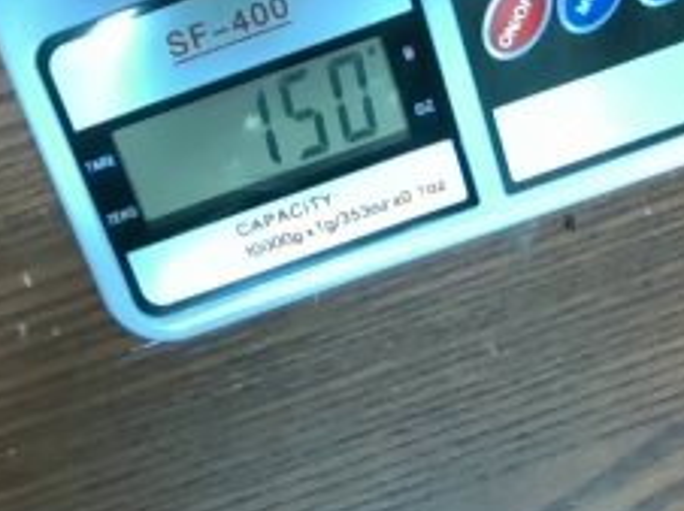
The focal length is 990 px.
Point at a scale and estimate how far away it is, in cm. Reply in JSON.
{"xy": [382, 19], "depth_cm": 17.7}
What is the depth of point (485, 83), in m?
0.18
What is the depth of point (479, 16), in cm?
17.8
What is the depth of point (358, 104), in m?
0.18
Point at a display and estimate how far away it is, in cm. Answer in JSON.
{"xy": [310, 113], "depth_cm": 18.1}
